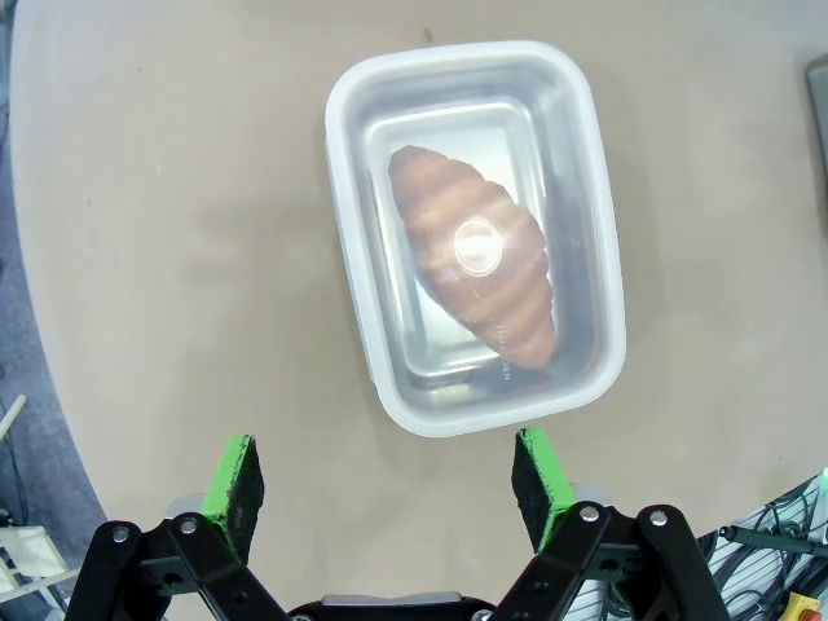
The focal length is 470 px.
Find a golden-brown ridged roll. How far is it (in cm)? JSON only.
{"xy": [479, 245], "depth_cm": 24.9}
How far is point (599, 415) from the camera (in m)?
0.311
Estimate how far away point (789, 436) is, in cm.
33.2
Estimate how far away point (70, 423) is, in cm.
29.3
